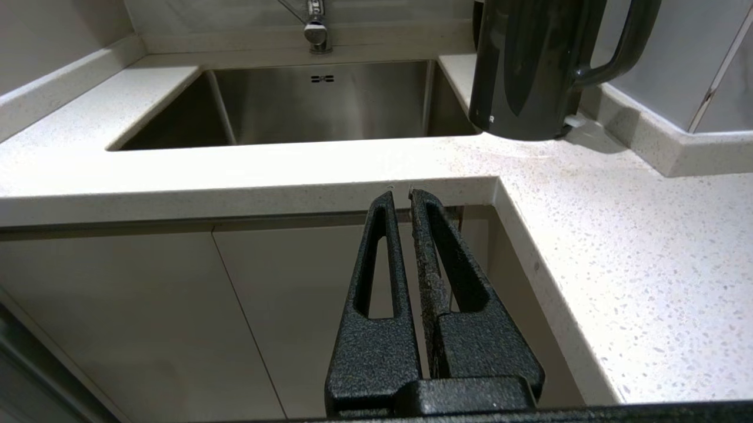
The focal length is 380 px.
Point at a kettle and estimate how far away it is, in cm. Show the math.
Pixel: (529, 71)
Edge pixels: (475, 70), (628, 70)
Apparent size = 628 - 475 = 153 px
Physical size ≈ 16.7 cm
Distance = focal length × physical size / apparent size = 380 × 16.7 / 153 = 41.5 cm
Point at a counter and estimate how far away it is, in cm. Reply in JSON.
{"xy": [618, 235], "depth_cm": 32.9}
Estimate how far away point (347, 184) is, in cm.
41.3
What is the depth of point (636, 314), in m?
0.264
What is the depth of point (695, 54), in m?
0.376
